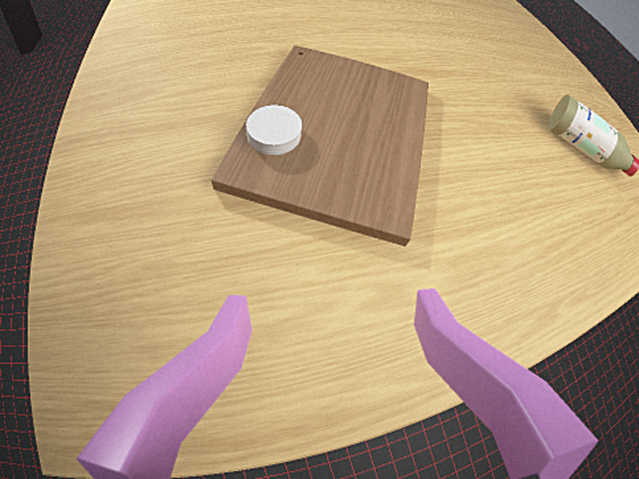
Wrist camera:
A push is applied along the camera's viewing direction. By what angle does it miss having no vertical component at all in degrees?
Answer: approx. 63 deg
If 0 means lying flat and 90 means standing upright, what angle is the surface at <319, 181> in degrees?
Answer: approx. 0 deg
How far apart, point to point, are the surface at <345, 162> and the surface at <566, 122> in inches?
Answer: approx. 12.1 inches
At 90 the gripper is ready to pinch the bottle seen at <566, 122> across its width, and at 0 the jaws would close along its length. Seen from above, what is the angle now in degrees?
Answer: approx. 32 deg
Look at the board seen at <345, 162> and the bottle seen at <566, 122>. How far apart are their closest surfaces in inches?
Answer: approx. 7.2 inches
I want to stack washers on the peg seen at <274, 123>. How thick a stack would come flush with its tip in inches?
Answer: approx. 0.5 inches
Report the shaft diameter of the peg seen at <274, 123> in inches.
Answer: approx. 1.9 inches
